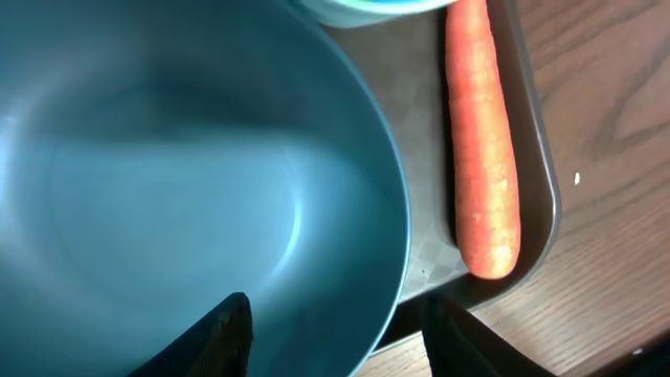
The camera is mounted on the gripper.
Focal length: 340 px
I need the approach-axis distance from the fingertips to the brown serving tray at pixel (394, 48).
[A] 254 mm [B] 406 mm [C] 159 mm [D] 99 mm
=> D
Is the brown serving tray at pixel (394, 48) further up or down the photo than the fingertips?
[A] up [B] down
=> A
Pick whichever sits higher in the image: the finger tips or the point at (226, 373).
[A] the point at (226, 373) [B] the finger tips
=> B
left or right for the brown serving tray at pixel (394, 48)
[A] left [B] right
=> B
